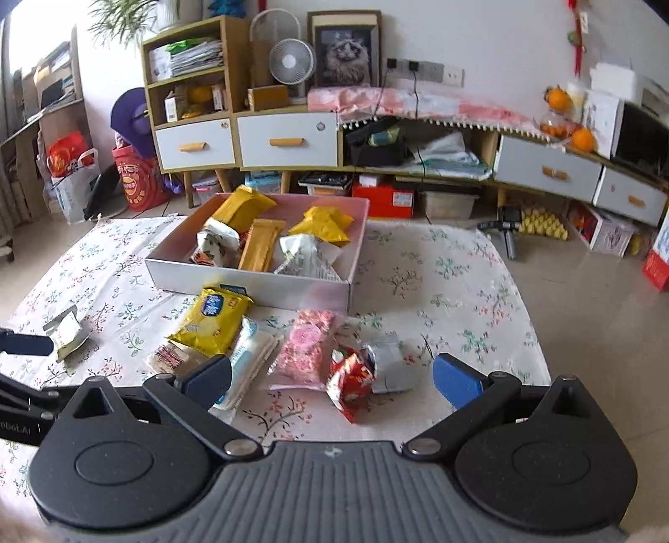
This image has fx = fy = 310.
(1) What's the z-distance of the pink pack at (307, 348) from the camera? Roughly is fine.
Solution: 25 centimetres
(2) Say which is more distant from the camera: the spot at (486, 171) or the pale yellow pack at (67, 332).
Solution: The spot at (486, 171)
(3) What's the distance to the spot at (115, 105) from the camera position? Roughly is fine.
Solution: 93 centimetres
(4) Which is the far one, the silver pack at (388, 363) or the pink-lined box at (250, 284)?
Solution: The pink-lined box
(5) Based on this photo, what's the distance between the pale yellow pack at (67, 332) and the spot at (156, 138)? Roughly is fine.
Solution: 107 centimetres
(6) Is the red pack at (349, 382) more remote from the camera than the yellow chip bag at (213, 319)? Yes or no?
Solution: No
